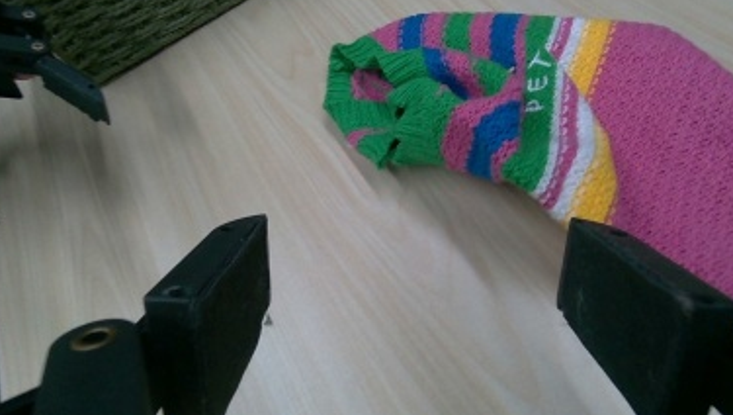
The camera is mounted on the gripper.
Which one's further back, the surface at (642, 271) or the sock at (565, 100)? sock at (565, 100)
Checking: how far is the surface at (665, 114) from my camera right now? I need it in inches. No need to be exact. 8
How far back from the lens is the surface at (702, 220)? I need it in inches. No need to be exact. 7
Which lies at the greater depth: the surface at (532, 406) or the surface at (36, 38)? surface at (36, 38)
